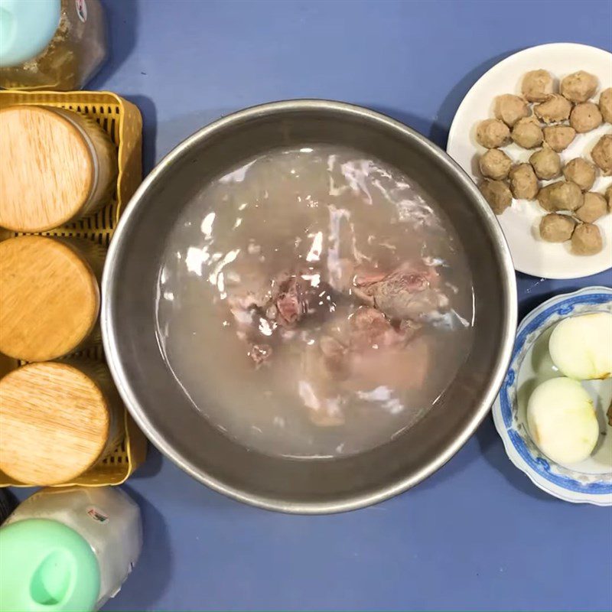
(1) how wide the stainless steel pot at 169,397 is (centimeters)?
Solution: 32.2 centimeters
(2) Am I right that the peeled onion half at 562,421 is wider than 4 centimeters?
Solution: Yes
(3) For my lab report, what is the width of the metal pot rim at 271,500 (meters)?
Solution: 0.311 meters
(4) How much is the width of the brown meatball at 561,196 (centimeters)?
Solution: 2.5 centimeters
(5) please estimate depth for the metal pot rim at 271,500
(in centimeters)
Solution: 71.5 centimeters
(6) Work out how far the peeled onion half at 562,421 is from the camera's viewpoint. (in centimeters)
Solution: 77.5 centimeters
